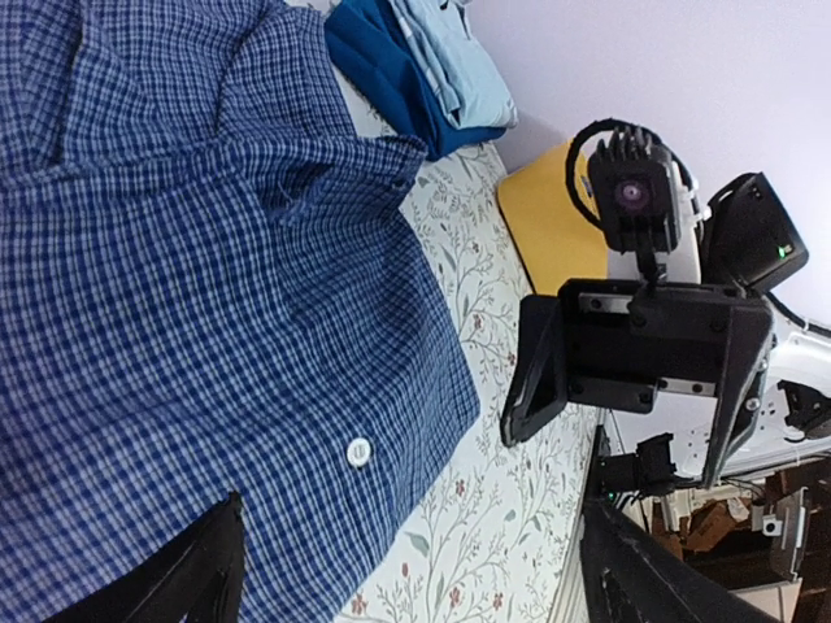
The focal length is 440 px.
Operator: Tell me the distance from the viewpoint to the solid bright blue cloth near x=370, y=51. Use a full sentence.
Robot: Looking through the camera, the solid bright blue cloth near x=370, y=51 is about 336 mm away.
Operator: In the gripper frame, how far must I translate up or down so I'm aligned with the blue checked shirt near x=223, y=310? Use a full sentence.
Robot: Seen from the wrist camera, the blue checked shirt near x=223, y=310 sits off the gripper axis vertically, at 14 mm up.
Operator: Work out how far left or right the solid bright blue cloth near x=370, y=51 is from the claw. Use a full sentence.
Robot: The lateral move that lines the hand up with the solid bright blue cloth near x=370, y=51 is 37 mm to the left.
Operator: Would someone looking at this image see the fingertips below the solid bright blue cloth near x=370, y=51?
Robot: Yes.
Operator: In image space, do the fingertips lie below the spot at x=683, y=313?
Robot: Yes.
